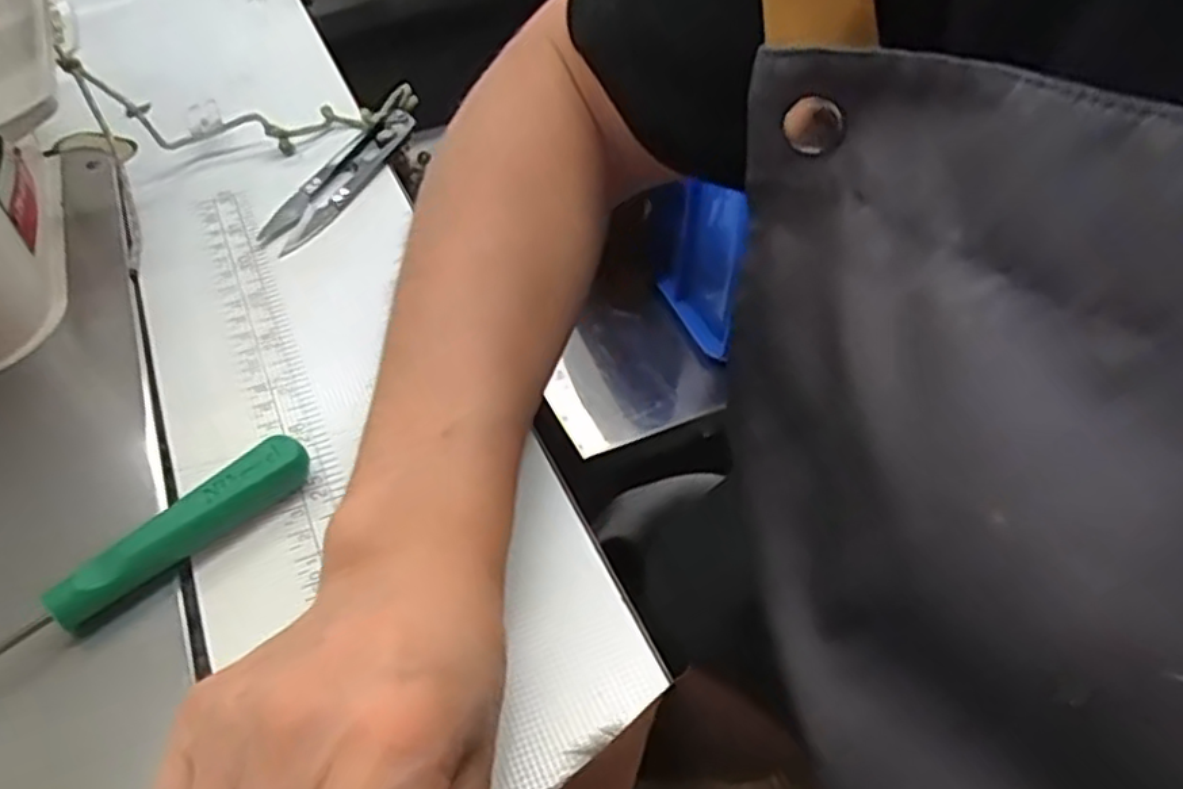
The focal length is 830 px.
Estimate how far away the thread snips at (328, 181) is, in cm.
37.6
